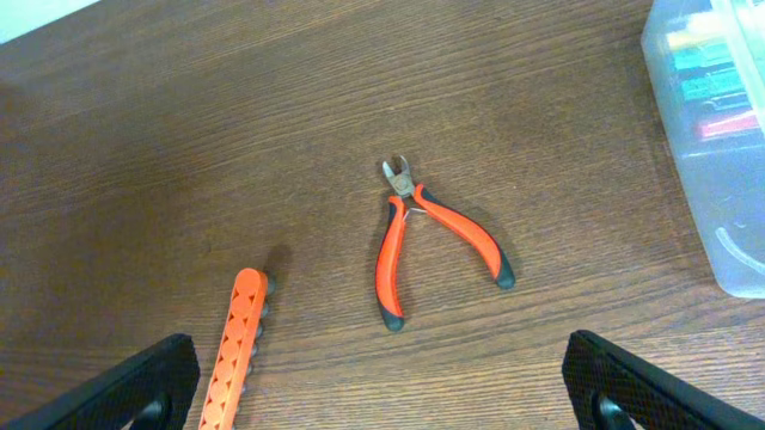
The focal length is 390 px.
the container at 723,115 sideways distance from gripper (m) = right by 0.134
axial distance tip to the container (m) = 0.082
fingertips to the orange perforated stick at 251,284 along approach axis (m) = 0.136
the orange perforated stick at 251,284 side relative to gripper (left/right) = left
the container above/below tool axis (wrist cam) (m) = up by 0.042
